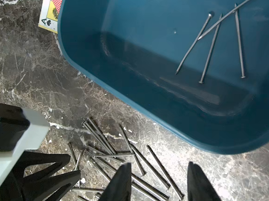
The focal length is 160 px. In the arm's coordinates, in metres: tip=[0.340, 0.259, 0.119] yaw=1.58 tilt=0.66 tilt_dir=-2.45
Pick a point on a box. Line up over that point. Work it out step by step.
Box: at (91, 10)
Going straight down, the gripper lands at: (196, 129)
Offset right in the picture: about -0.132 m
Offset up in the picture: about 0.142 m
Picture right, in the arm's axes = (cos(yaw), sin(yaw)) = (cos(1.58), sin(1.58)) = (-0.009, 1.000)
Picture up, in the arm's axes = (-sin(yaw), cos(yaw)) = (-1.000, -0.009)
Move = offset right * picture right + offset up * picture up = -0.132 * (-0.009, 1.000) + 0.142 * (-1.000, -0.009) = (-0.141, -0.133) m
Goal = tip + move = (0.340, 0.259) + (-0.141, -0.133) = (0.199, 0.126) m
Distance to move = sqrt((-0.141)^2 + (-0.133)^2) = 0.194 m
Lined up before moving (within 0.02 m)? 0.194 >= 0.02, so no
